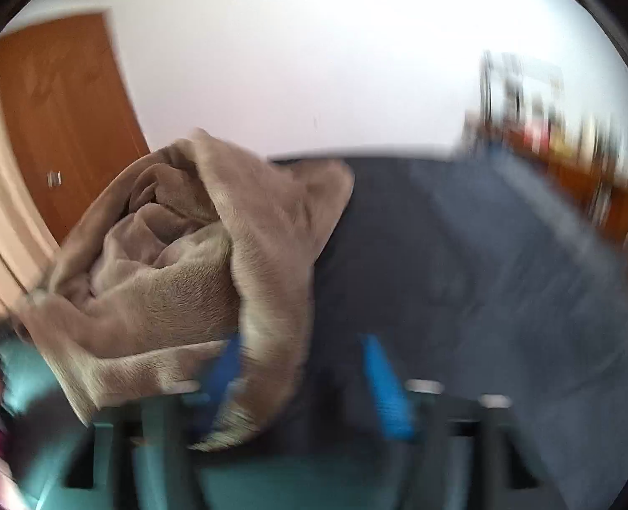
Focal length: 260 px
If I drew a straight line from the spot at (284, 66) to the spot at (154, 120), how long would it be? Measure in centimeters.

roughly 93.5 cm

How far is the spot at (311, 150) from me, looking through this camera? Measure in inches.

55.8 in from the camera.

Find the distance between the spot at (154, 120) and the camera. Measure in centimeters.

It's 132.2 cm away.

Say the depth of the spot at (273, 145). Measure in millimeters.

Approximately 1415 mm.

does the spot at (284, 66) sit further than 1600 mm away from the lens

No

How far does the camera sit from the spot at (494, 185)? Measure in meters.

Roughly 0.325 m.

